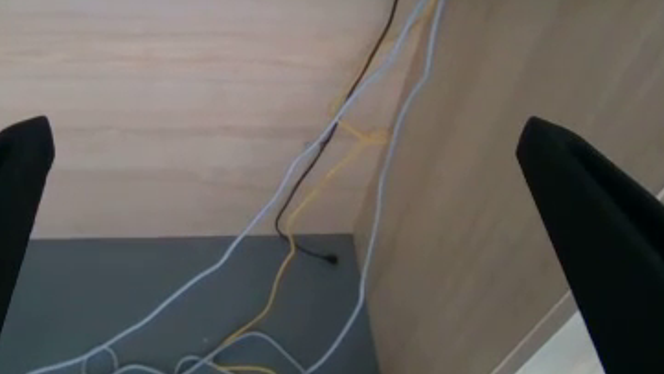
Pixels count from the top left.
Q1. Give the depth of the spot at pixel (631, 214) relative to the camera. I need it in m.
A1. Estimated at 0.110 m.

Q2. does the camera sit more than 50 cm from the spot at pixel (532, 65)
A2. yep

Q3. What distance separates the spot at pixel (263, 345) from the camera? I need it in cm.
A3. That's 111.7 cm.

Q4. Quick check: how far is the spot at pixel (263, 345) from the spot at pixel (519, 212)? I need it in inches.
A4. About 23.3 in apart.

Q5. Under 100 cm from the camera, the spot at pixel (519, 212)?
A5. yep

